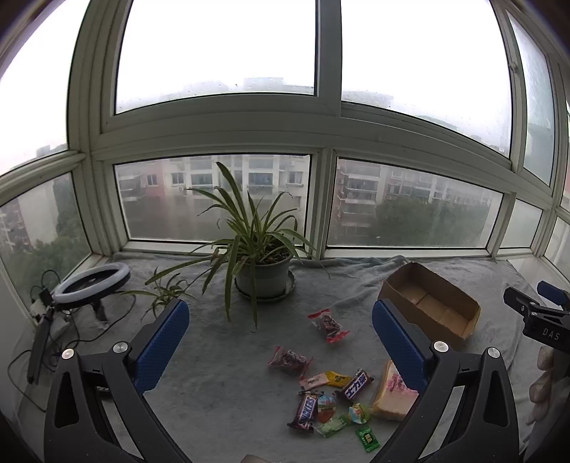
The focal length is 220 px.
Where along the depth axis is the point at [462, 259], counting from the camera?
about 25.6 in
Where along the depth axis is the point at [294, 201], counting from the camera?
about 23.8 in
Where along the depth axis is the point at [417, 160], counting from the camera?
about 18.7 in
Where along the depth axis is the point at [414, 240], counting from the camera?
about 26.3 in
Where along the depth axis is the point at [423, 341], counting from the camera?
about 2.7 in
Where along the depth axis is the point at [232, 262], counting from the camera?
about 14.4 in
